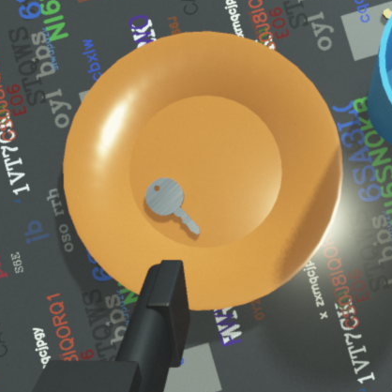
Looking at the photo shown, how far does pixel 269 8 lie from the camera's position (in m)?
0.32

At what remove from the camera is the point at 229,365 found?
31.4 cm

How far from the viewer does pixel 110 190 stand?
324 mm

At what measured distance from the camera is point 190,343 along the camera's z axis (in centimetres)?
31.9

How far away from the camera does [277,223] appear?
30.7cm

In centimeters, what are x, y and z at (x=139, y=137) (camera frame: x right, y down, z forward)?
(-3.8, -4.0, 32.8)

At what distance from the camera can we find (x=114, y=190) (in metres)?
0.32

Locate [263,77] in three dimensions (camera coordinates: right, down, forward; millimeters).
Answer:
(45, -79, 310)

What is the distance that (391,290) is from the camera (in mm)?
300

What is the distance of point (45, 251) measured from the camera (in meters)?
0.34

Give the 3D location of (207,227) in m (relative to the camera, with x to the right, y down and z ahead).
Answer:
(0.009, 0.021, 0.318)

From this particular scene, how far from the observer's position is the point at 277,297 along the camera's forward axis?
31.2 centimetres
